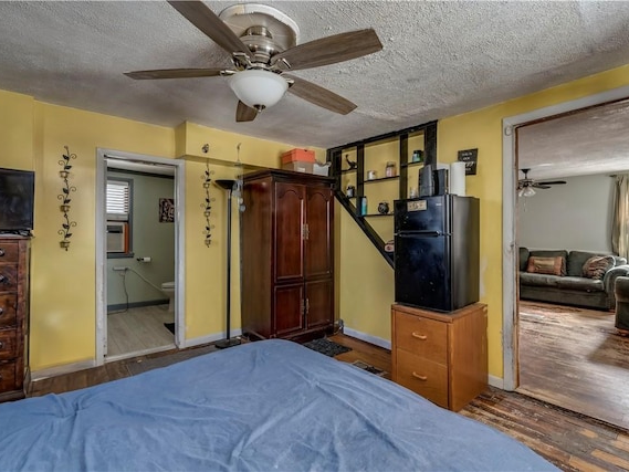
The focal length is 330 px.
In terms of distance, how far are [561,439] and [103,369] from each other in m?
3.73

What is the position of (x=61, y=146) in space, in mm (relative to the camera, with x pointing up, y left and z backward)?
(813, 2296, -3064)

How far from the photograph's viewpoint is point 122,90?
104 inches

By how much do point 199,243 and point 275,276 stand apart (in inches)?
38.2

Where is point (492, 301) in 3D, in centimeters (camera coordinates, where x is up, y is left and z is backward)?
(-57, -156, -286)

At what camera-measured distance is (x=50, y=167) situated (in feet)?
9.88

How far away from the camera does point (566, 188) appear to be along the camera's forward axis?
665 cm

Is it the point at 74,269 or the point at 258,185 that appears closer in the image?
the point at 74,269

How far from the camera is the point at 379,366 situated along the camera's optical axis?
327 centimetres

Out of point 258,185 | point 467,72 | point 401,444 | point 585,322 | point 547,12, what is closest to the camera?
point 401,444

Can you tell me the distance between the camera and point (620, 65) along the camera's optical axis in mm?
2162

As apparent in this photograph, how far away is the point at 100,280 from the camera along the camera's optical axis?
326 centimetres

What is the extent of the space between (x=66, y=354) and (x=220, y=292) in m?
1.51

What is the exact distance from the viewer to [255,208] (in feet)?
12.6

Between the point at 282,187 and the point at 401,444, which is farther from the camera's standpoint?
the point at 282,187

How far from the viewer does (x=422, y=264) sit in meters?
2.62

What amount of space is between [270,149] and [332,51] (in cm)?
275

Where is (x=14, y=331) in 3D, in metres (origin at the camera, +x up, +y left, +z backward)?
(-0.67, 2.11, -2.38)

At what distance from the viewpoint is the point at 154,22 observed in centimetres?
176

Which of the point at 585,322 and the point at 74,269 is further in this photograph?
the point at 585,322

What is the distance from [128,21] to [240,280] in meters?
2.84

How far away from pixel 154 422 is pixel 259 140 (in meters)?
3.40

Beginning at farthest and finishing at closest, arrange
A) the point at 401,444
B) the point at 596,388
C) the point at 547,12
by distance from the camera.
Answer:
the point at 596,388, the point at 547,12, the point at 401,444
